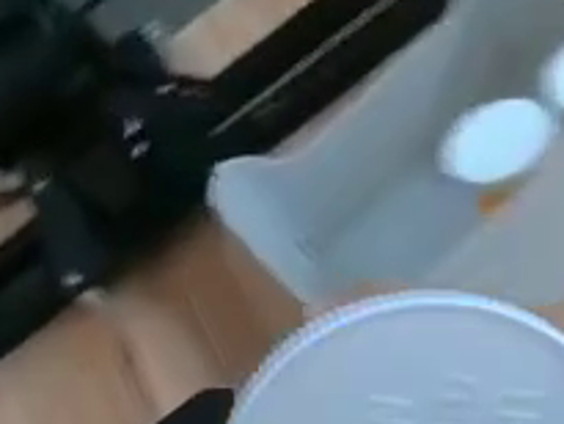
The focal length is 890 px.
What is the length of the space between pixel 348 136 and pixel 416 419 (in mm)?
349

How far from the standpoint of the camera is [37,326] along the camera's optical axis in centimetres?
54.2

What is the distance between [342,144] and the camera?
429mm

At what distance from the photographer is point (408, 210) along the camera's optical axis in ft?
1.46

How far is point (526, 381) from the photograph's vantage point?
84mm

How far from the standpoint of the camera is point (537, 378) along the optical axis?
84mm

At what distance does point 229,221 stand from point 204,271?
0.388ft

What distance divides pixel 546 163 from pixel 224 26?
366mm

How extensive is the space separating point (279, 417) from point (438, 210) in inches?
14.09

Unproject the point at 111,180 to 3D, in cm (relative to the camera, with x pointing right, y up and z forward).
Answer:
(-9.5, 1.7, 51.6)

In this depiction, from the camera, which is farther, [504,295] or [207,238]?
[207,238]

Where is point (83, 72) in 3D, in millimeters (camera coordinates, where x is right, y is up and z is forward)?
(-105, 74, 494)

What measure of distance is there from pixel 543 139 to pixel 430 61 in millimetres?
110

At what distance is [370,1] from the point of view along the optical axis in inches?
21.63

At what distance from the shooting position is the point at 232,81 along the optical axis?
55.4cm

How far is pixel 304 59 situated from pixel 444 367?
1.565 ft

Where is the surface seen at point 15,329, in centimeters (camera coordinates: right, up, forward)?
(-15.8, -7.0, 53.9)

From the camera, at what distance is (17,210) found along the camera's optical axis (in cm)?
61.7

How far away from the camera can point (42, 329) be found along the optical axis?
0.54m
